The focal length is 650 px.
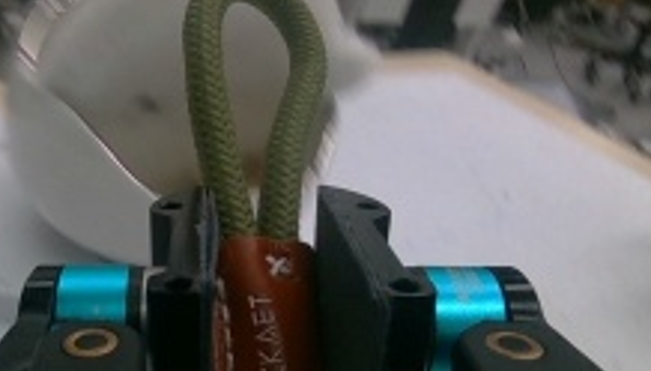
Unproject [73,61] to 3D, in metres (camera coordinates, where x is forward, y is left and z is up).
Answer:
(0.215, 0.087, 0.043)

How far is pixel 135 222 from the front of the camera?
0.225 m

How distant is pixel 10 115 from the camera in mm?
231

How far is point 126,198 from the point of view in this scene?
0.714 ft

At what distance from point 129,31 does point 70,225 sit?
7.9cm

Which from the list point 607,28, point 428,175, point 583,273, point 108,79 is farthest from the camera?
point 607,28

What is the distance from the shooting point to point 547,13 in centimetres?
412.8

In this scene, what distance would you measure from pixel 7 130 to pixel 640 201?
1.611 feet

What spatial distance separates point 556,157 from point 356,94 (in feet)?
0.578

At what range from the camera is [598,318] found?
0.388 m

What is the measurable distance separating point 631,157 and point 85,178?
1.843 ft

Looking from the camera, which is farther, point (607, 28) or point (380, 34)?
point (607, 28)

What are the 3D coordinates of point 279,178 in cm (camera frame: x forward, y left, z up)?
(11.5, 0.8, 0.1)

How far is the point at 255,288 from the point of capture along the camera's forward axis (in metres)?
0.097

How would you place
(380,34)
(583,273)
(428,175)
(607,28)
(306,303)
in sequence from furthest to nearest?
(607,28)
(380,34)
(428,175)
(583,273)
(306,303)

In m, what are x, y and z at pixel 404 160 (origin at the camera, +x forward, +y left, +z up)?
(0.495, -0.055, 0.017)

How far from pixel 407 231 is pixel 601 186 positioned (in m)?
0.235

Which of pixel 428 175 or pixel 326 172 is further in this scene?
pixel 428 175

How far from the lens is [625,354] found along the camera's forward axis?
36.5 cm

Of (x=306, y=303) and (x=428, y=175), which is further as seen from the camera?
(x=428, y=175)

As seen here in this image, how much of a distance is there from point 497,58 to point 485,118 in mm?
2862

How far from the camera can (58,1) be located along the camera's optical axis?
0.248 metres

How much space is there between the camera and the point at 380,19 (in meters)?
2.468
